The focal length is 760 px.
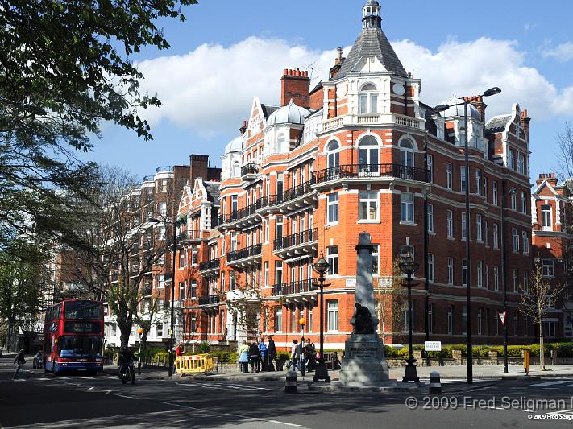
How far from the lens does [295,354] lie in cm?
3722

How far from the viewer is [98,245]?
182ft

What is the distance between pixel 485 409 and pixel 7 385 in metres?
22.8

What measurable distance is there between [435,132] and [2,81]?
42315 mm

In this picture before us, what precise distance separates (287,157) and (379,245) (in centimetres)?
1305

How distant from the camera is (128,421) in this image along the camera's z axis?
16.5m

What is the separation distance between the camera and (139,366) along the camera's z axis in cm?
4349

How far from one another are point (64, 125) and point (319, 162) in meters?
31.6

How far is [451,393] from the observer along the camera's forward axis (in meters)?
23.7

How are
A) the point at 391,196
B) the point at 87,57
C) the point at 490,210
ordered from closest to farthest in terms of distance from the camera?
the point at 87,57
the point at 391,196
the point at 490,210

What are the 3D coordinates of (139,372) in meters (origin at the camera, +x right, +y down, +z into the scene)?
(-8.43, 9.03, 43.61)

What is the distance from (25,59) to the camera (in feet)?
47.2

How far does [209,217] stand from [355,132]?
30227mm

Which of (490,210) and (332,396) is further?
(490,210)

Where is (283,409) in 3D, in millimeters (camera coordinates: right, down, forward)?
(-79, 4769, 18641)

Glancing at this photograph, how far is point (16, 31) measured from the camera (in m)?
13.6

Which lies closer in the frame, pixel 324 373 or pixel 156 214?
pixel 324 373

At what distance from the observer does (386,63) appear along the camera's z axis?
1963 inches

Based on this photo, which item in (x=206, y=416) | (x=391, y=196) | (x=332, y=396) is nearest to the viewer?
(x=206, y=416)

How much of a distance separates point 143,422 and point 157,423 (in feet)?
1.71

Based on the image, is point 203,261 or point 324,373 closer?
point 324,373

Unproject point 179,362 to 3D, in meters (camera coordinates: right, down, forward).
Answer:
(-5.84, 8.08, 41.57)

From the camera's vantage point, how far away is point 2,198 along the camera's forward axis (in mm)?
26401
